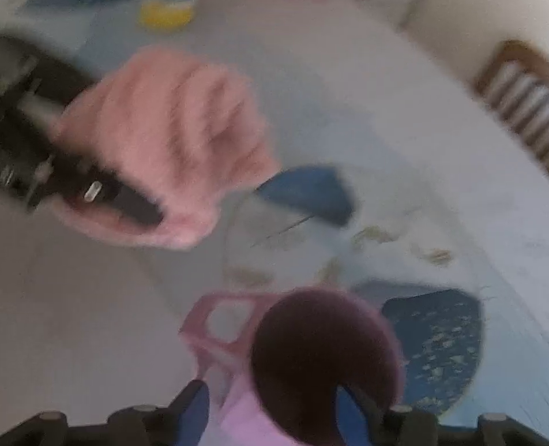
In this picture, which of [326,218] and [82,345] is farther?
[326,218]

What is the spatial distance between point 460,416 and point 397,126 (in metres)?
0.338

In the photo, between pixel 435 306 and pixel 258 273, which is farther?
pixel 435 306

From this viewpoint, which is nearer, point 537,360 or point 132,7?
point 537,360

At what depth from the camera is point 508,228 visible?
463 mm

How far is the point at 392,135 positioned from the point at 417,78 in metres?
0.183

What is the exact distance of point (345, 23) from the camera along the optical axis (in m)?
0.640

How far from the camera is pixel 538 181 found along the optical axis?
1.845 feet

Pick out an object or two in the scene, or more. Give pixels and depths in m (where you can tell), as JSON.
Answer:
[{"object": "pink container", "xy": [307, 376]}, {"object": "round blue-patterned mat", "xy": [434, 347], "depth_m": 0.330}]

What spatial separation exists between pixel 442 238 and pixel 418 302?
0.091 metres

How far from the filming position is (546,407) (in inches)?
13.09

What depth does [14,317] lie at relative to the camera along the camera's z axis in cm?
24.2

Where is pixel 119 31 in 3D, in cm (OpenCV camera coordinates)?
(-18.2, -23.5, 45.6)

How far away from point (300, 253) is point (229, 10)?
39.9 centimetres

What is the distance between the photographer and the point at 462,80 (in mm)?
1262

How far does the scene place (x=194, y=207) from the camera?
0.668 feet

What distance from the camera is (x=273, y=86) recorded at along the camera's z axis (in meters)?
0.468

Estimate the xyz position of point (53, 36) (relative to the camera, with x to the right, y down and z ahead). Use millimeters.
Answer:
(-253, -228, 423)
